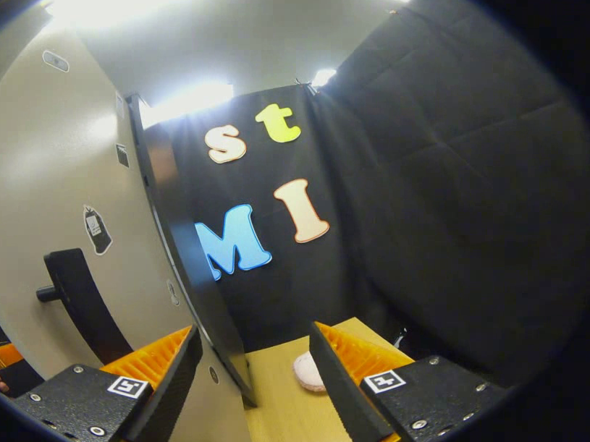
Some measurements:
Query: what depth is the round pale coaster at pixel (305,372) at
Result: Roughly 18.4 inches.
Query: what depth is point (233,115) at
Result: Roughly 43.8 inches.
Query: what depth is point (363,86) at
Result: Roughly 32.4 inches.
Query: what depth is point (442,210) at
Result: Roughly 27.1 inches.
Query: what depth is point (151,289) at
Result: Roughly 9.7 inches.
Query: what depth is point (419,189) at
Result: Roughly 29.9 inches.
